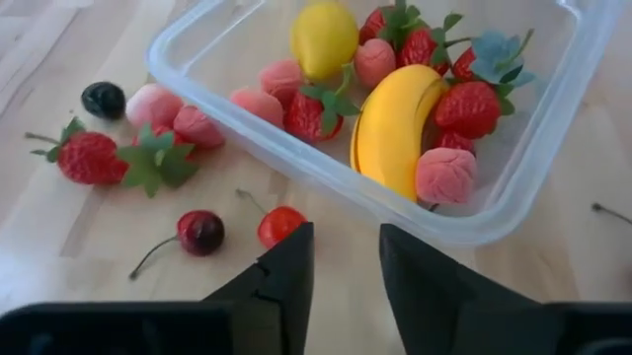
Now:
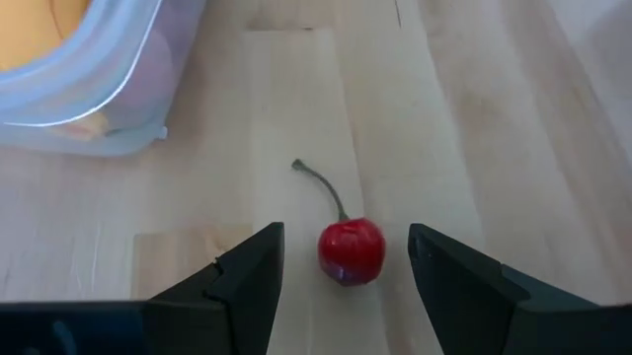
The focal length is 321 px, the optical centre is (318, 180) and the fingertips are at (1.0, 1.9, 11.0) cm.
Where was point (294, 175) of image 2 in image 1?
[596, 214]
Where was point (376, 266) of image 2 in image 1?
out of view
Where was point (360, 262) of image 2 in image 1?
out of view
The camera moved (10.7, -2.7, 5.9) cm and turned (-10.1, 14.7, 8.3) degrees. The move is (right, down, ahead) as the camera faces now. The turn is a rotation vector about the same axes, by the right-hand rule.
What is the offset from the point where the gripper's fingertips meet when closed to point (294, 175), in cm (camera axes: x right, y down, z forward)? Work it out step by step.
In image 1: (596, 214)
Lens distortion: small
With the camera's turn undone = (596, 214) rotated by (10.1, -14.7, -8.3) degrees = (475, 127)
Parallax in x = 475 - 294 = 181 px
Pixels from centre = 475 - 318 = 157 px
Depth = (focal length · move right - pixels from centre · move ahead) / parallax = (321 · 10.7 - 157 · 5.9) / 181 = (3434.7 - 926.3) / 181 = 2508.4 / 181 = 13.9 cm
Right of the camera = (x - centre x) · depth / focal length = (294 - 318) · 13.9 / 321 = -1.0 cm
Down from the camera = (y - centre y) · depth / focal length = (175 - 180) · 13.9 / 321 = -0.2 cm
From the fingertips = (right, down, depth) - fingertips = (-1.0, -0.2, 13.9) - (1.0, 1.9, 11.0) = (-2.0, -2.1, 2.9) cm
Between the fingers? no
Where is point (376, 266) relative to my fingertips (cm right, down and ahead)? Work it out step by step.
In image 1: out of view, so can't triangulate
Estimated depth ≈ 10.9 cm
Right of the camera = (x - centre x) · depth / focal length = (376 - 318) · 10.9 / 321 = 2.0 cm
Down from the camera = (y - centre y) · depth / focal length = (266 - 180) · 10.9 / 321 = 2.9 cm
From the fingertips = (right, down, depth) - fingertips = (2.0, 2.9, 10.9) - (1.0, 1.9, 11.0) = (1.0, 1.0, -0.1) cm
Between the fingers? yes
